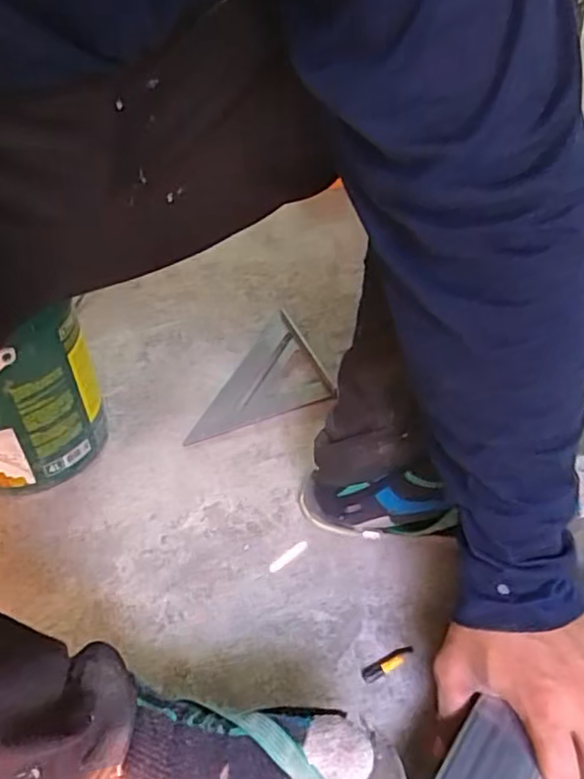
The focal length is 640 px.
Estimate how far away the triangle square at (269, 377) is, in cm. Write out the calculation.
Edges: (295, 322), (184, 445)
True span ≈ 20.0 cm
Span in the image = √((295 − 184)² + (445 − 322)²) = 166 px
Distance = focal length × true span ÷ span in the image = 640 × 20.0 ÷ 166 = 77.1 cm
